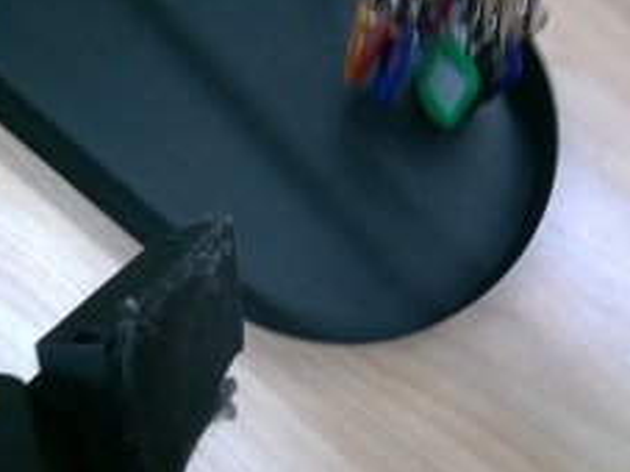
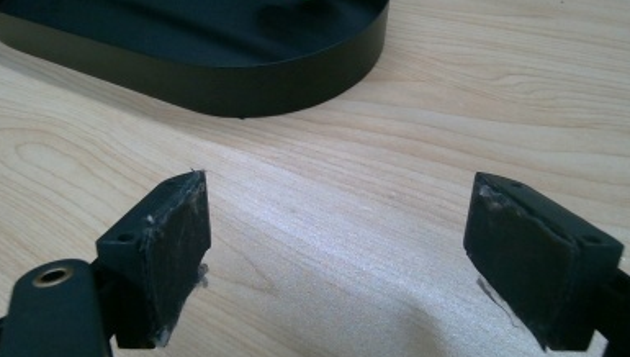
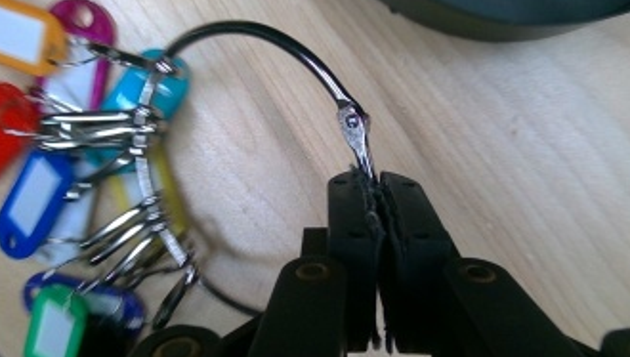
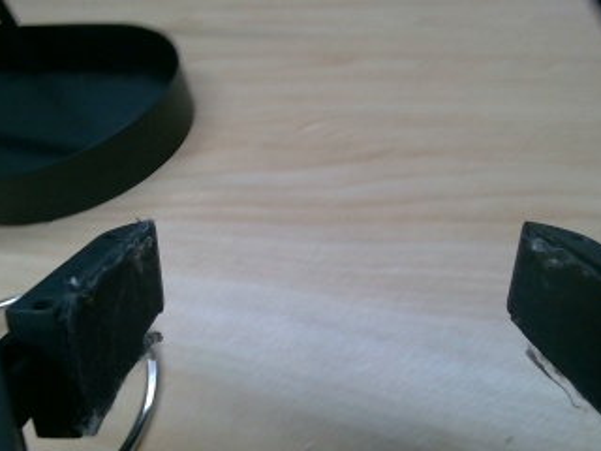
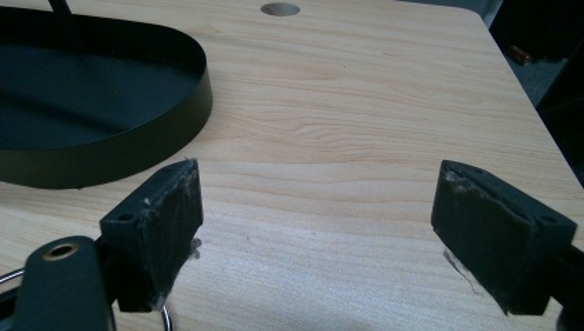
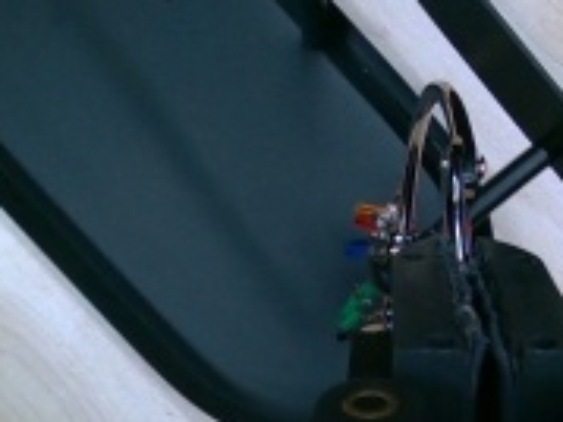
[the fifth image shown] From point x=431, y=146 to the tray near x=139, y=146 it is 18.4 centimetres.
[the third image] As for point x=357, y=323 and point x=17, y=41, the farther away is point x=17, y=41.
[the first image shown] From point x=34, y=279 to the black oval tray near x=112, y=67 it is 8.7 centimetres.
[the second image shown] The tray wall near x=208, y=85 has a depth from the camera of 16.4 centimetres.
